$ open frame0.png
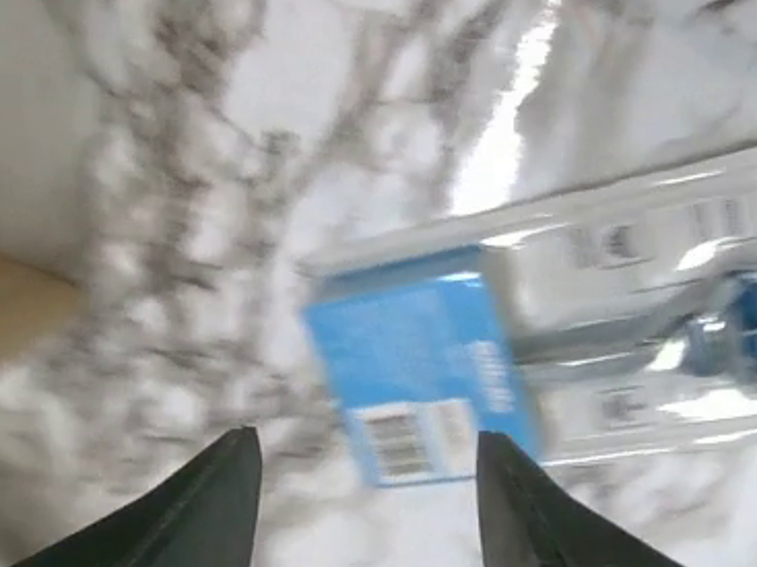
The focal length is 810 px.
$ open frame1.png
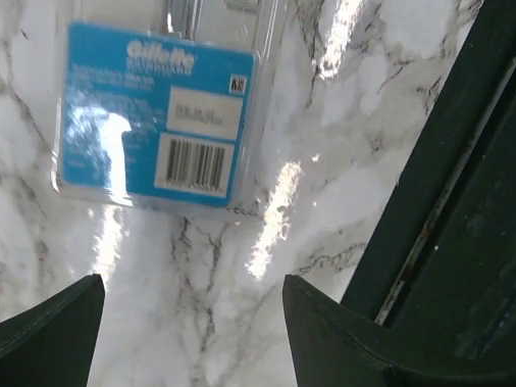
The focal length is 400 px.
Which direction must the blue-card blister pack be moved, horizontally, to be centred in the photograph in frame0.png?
Left

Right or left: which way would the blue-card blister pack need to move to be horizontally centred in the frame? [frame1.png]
Right

